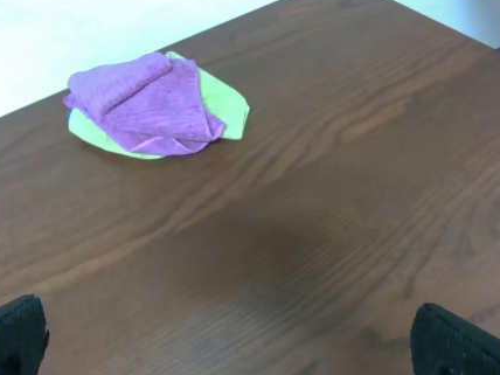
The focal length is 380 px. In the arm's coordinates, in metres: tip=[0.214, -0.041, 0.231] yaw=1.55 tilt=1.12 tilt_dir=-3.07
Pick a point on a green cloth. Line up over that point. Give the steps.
Green cloth: pixel (224, 102)
Where the gripper would land: below the image
Offset right in the image ≈ -0.042 m
Offset up in the image ≈ 0.362 m
Image right, in the arm's axes = (cos(yaw), sin(yaw)) = (cos(1.55), sin(1.55)) = (0.021, 1.000)
Image up, in the arm's axes = (-sin(yaw), cos(yaw)) = (-1.000, 0.021)
Move = offset right · image right + offset up · image up = -0.042 · (0.021, 1.000) + 0.362 · (-1.000, 0.021) = (-0.363, -0.034) m
Target = tip + move = (0.214, -0.041) + (-0.363, -0.034) = (-0.149, -0.075) m
Distance to move = √((-0.363)² + (-0.034)²) = 0.365 m
Lined up before moving (within 0.02 m)? 0.365 ≥ 0.02, so no
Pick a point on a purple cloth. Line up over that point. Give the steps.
Purple cloth: pixel (137, 96)
Where the gripper would land: below the image
Offset right in the image ≈ -0.139 m
Offset up in the image ≈ 0.340 m
Image right, in the arm's axes = (cos(yaw), sin(yaw)) = (cos(1.55), sin(1.55)) = (0.021, 1.000)
Image up, in the arm's axes = (-sin(yaw), cos(yaw)) = (-1.000, 0.021)
Move = offset right · image right + offset up · image up = -0.139 · (0.021, 1.000) + 0.340 · (-1.000, 0.021) = (-0.343, -0.132) m
Target = tip + move = (0.214, -0.041) + (-0.343, -0.132) = (-0.129, -0.173) m
Distance to move = √((-0.343)² + (-0.132)²) = 0.368 m
Lined up before moving (within 0.02 m)? 0.368 ≥ 0.02, so no
